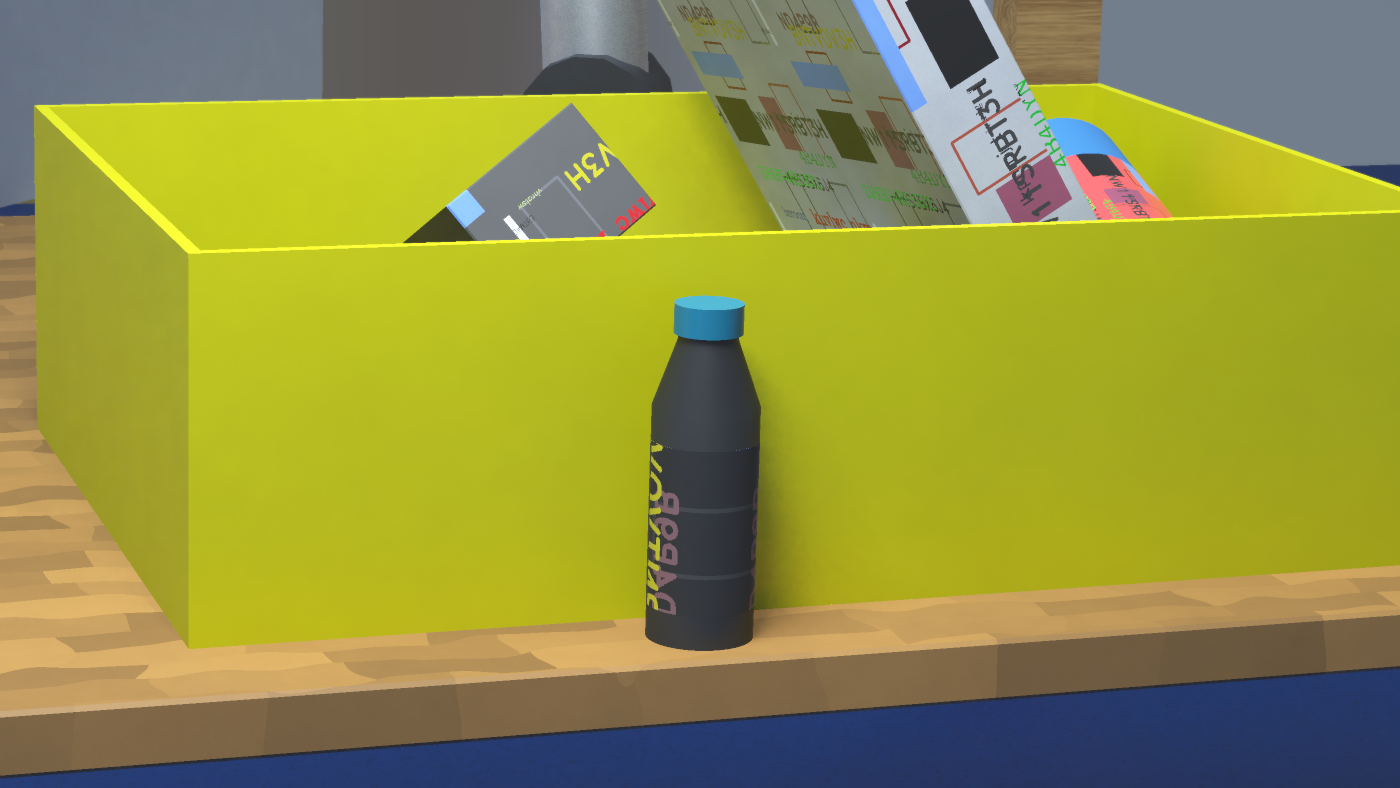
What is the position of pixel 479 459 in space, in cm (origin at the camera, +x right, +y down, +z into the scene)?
(-9.4, 2.8, 157.1)

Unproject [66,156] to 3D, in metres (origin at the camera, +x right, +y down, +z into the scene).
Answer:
(-0.309, -0.116, 1.787)

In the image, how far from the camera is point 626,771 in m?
3.41

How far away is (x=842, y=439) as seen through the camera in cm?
162.5

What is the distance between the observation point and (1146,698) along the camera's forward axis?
3672 mm

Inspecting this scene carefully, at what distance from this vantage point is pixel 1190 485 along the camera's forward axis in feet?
5.54

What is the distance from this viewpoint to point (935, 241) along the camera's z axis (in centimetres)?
161.8

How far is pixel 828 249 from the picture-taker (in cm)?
160.2

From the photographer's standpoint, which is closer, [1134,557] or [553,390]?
[553,390]

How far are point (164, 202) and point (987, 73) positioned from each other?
47.5 cm

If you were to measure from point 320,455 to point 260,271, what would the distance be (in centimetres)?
8.4

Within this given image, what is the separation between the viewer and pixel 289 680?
1.51 metres

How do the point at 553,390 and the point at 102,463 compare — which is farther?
the point at 102,463

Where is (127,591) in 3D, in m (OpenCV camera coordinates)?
(-0.254, 0.088, 1.628)

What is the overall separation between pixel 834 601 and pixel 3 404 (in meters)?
0.55

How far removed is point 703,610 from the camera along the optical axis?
5.129 feet

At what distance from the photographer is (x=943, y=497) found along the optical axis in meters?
1.65

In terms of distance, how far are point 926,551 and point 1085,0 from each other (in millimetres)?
2038

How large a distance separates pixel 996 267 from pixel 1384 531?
0.807 ft

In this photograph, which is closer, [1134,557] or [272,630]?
[272,630]

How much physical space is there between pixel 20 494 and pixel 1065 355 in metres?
0.52
